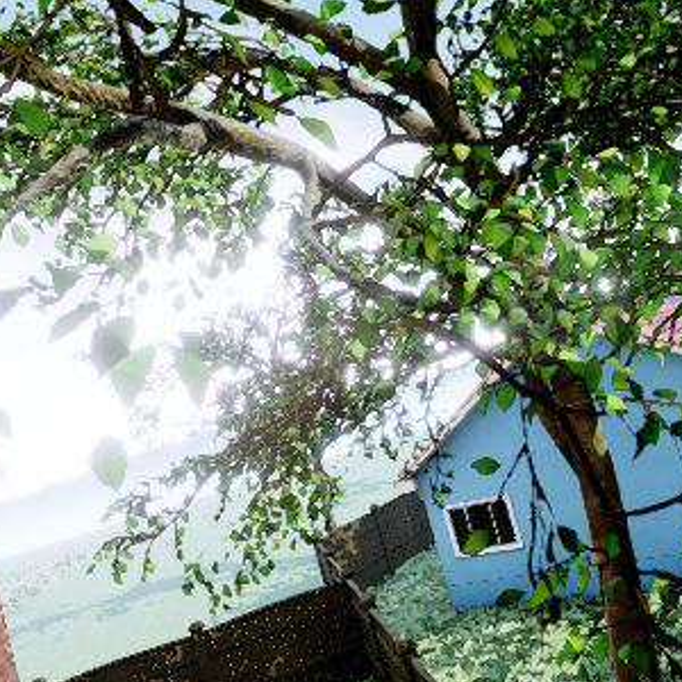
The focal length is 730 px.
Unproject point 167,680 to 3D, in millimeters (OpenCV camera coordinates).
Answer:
(-3500, 7199, 16416)

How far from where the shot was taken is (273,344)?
110 feet

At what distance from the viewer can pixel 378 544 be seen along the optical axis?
2575 centimetres

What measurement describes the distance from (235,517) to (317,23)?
60.5 m

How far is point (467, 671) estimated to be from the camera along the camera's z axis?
50.0ft

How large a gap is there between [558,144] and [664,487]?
1555 centimetres

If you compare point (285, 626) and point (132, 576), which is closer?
point (285, 626)

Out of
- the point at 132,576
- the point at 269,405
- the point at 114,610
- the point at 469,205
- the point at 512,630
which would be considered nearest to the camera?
the point at 469,205

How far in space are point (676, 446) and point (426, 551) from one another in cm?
1409

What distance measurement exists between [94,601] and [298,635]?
28358 millimetres

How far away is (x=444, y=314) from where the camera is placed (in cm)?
373

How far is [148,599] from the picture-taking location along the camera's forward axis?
3698cm

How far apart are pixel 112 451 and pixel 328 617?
53.7 ft

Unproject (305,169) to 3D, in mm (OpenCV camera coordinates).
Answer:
(-195, -1167, 4999)

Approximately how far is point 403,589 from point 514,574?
6.05 meters

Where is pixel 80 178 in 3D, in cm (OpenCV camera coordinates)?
(-170, -111, 525)

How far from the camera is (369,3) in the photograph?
2.95 meters

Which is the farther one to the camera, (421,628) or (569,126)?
(421,628)

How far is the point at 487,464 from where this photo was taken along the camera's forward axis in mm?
3060

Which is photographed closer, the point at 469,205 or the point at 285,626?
the point at 469,205

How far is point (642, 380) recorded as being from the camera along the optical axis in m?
16.0

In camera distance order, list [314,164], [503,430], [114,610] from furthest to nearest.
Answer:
[114,610] → [503,430] → [314,164]

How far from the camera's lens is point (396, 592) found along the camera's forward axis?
76.1 feet
